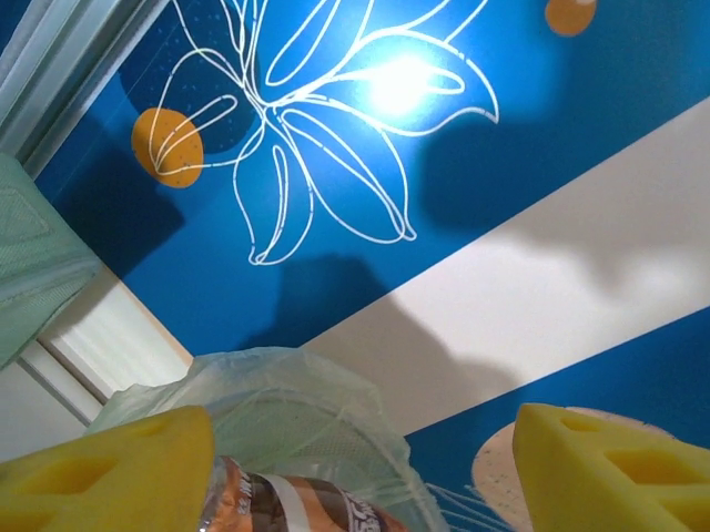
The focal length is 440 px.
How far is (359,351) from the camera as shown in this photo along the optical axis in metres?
0.364

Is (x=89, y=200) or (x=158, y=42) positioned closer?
(x=158, y=42)

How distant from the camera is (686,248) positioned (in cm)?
27.3

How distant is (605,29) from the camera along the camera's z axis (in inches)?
9.30

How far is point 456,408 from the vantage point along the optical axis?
365 mm

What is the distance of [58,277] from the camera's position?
0.802 feet

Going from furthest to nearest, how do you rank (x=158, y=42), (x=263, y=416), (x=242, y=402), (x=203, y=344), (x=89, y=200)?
(x=203, y=344), (x=89, y=200), (x=158, y=42), (x=263, y=416), (x=242, y=402)

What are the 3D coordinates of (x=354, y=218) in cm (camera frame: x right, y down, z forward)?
(-0.1, -3.4, 31.6)

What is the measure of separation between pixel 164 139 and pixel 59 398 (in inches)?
11.33

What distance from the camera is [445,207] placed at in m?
0.298

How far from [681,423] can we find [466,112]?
0.281 m

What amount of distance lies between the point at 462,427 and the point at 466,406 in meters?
0.023

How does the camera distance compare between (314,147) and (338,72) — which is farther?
(314,147)

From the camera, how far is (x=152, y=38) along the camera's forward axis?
294 mm

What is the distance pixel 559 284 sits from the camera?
0.301 metres

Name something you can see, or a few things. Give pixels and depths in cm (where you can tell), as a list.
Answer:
- brownish bottle (301, 504): 17.3 cm
- clear liner (301, 405)

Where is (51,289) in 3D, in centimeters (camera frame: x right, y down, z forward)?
(-17.3, 1.4, 24.6)

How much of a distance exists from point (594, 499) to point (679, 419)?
0.340 meters
